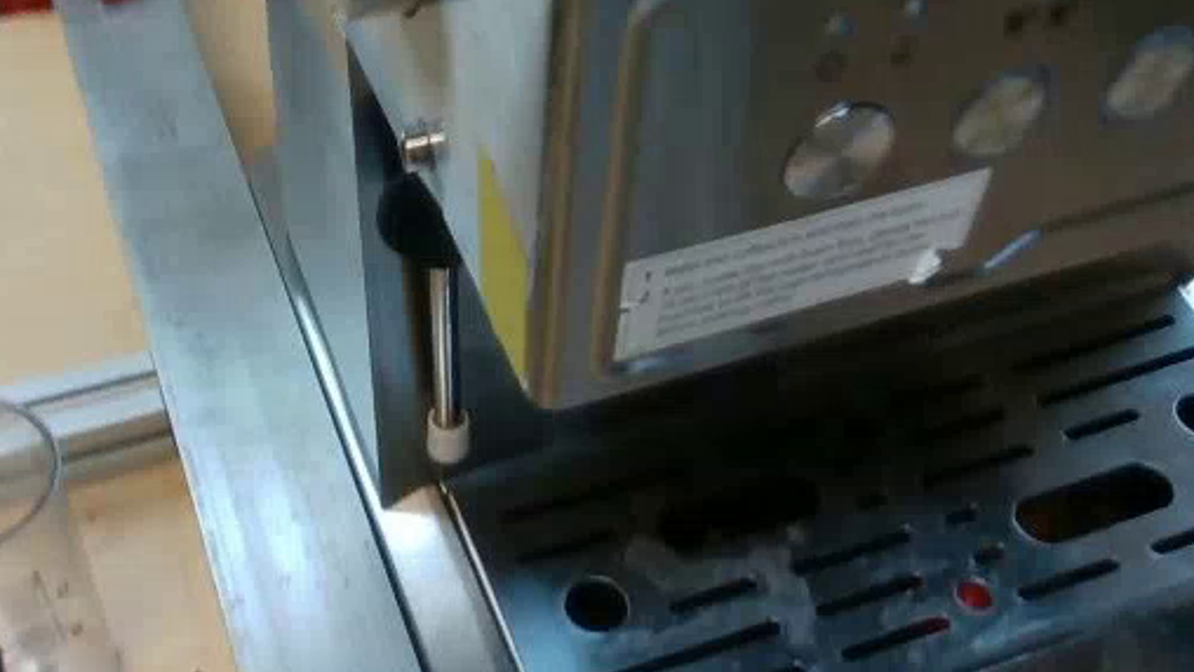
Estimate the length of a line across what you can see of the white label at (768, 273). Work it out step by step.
Real size ≈ 6.8 cm
Edges: (622, 313), (972, 220)
Size in the image = √((972 - 622)² + (313 - 220)²) = 362 px
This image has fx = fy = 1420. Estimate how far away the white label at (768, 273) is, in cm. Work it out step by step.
Depth = focal length · real size / size in the image = 1420 · 6.8 / 362 = 26.7 cm
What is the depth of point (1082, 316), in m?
0.505
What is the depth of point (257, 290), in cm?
50.7
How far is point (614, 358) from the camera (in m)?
0.254
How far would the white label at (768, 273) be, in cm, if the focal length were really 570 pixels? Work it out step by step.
Depth = focal length · real size / size in the image = 570 · 6.8 / 362 = 10.7 cm
